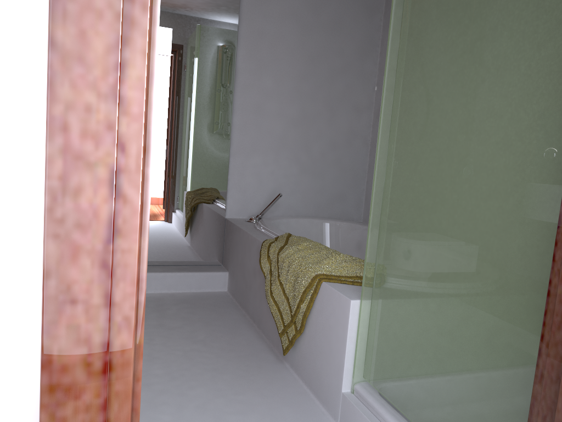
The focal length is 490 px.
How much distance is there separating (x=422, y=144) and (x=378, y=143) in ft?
0.61

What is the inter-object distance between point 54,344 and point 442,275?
3.50 ft

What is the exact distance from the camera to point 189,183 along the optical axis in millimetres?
3133

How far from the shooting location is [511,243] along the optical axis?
1.08 m

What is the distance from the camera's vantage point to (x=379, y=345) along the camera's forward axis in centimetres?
157

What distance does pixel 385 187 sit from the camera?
1566 mm

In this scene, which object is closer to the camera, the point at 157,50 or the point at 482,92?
the point at 157,50

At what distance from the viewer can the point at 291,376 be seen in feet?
6.67

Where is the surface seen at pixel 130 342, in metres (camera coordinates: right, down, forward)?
(-0.14, 0.12, 0.46)

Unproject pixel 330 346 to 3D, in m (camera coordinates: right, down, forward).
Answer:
(0.18, 0.49, 1.76)

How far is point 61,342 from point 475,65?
1132mm

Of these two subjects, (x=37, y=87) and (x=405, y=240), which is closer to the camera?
(x=37, y=87)

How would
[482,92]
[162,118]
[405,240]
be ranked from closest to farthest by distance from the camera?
[482,92], [405,240], [162,118]

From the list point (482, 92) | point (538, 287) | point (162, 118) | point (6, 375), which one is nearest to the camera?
point (6, 375)

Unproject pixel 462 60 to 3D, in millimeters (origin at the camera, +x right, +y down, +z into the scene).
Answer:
(467, -385, 1250)

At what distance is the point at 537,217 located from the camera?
1.02 metres

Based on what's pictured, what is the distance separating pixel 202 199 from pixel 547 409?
255cm

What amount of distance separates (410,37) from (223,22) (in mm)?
1888

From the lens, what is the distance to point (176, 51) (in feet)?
9.82

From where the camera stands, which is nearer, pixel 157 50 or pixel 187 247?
pixel 157 50

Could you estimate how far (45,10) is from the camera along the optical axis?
44cm

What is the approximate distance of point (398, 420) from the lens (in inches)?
56.7

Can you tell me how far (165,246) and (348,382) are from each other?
180 centimetres
